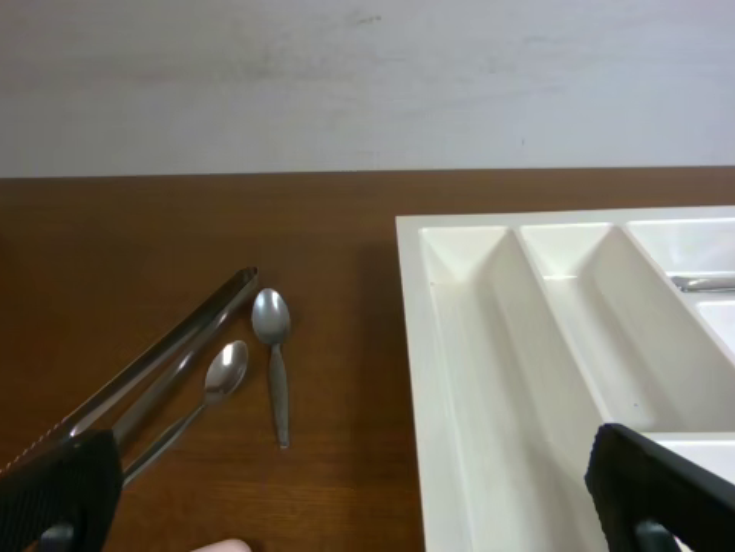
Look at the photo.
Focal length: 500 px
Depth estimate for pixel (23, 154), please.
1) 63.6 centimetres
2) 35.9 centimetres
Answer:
1)
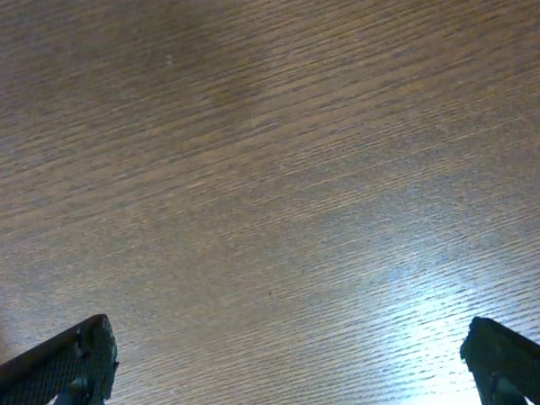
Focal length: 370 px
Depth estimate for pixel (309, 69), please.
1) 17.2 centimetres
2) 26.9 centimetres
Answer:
1)
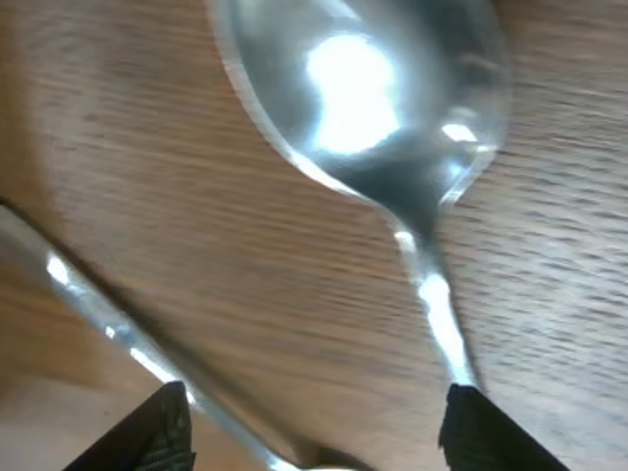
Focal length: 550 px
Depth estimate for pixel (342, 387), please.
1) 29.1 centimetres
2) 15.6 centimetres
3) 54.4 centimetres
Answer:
2)
